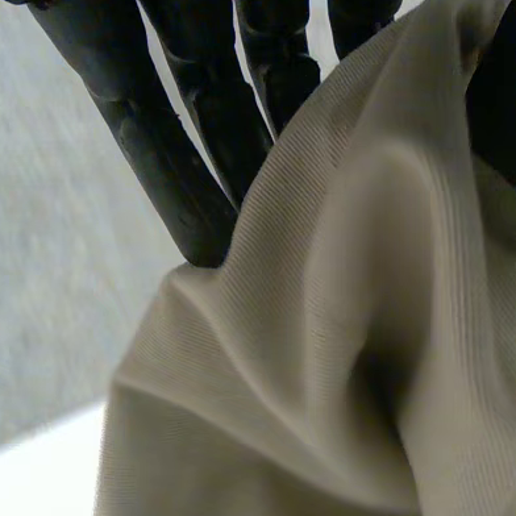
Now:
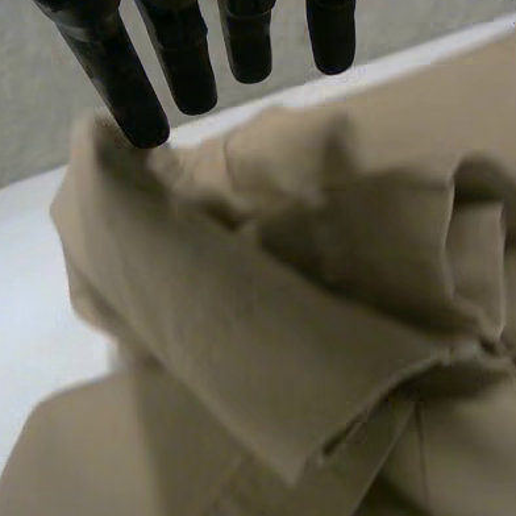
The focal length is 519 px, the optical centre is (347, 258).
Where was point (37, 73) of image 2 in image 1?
[83, 303]
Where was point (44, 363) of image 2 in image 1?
out of view
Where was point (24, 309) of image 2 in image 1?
out of view
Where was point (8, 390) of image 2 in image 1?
out of view
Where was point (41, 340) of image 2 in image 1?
out of view
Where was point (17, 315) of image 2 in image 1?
out of view
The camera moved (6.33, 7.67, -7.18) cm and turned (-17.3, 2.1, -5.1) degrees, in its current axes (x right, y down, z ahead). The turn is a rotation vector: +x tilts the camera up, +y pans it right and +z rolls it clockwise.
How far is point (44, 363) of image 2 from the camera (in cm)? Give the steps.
In image 1: out of view, so can't triangulate
Estimated depth: about 29.7 cm
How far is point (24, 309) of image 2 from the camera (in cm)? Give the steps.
In image 1: out of view, so can't triangulate
Estimated depth: about 35.5 cm
